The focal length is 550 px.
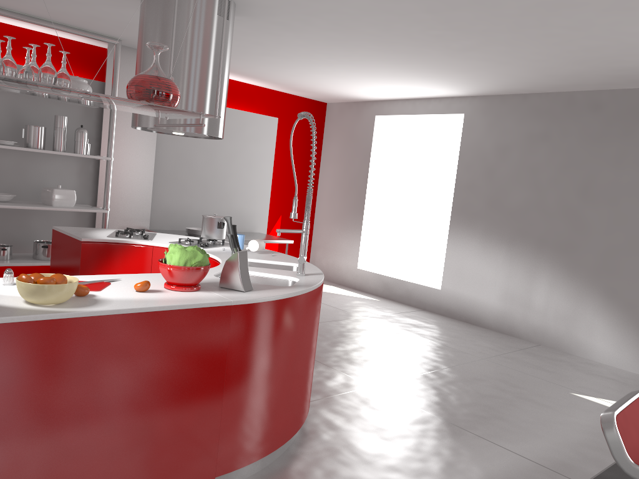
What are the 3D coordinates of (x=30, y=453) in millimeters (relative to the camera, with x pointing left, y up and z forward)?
(971, -721, 1862)

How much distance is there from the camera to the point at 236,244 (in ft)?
8.40

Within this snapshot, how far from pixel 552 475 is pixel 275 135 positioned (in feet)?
17.7

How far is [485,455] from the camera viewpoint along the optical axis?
3.10m

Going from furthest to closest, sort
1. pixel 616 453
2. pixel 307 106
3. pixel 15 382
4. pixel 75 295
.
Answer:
pixel 307 106
pixel 75 295
pixel 15 382
pixel 616 453

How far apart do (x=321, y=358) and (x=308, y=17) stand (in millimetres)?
2635

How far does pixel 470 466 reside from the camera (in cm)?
295

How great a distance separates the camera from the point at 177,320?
216 centimetres

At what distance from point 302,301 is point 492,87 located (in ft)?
13.4

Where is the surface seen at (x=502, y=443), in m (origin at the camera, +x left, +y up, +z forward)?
(-1.09, -1.21, 3.29)

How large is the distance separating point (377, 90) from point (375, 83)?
47cm

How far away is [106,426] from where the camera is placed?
203cm

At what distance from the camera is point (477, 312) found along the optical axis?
630 centimetres

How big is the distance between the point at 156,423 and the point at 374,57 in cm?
390

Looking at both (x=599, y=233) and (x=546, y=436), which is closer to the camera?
(x=546, y=436)

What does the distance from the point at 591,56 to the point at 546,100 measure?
4.96ft

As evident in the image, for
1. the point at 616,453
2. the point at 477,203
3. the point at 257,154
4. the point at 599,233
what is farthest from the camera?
the point at 257,154

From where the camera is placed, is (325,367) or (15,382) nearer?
(15,382)

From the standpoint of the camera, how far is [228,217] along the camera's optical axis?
2.56m

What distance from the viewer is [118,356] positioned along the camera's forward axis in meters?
2.02

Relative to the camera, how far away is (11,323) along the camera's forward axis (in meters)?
1.76

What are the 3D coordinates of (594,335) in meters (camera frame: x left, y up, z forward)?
(-2.66, -0.93, 5.36)

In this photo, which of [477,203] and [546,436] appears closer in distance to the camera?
[546,436]
